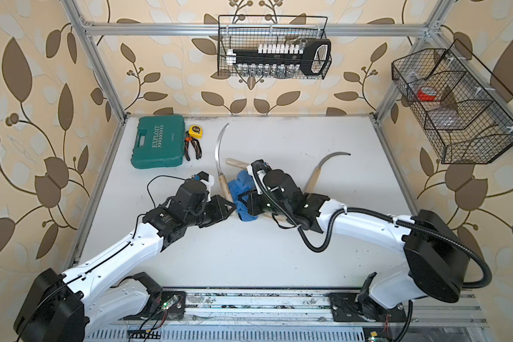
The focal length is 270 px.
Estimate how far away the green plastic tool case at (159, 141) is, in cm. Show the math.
Edge pixels: (134, 141), (184, 141)
Real span ≈ 21.2 cm
Span in pixels = 184 − 134 = 50 px
Depth = focal length × real span ÷ span in pixels = 270 × 21.2 ÷ 50 = 114.5 cm
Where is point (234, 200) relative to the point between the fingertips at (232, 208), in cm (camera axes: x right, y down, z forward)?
0.5, -2.4, 0.5
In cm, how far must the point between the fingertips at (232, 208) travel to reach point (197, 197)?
20.3
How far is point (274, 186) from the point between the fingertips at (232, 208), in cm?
22.0
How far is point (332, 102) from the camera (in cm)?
120.0
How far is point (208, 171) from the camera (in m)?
0.780
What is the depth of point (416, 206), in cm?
99.9
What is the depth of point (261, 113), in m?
1.260
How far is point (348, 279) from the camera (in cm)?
81.0
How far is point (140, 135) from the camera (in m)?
1.119
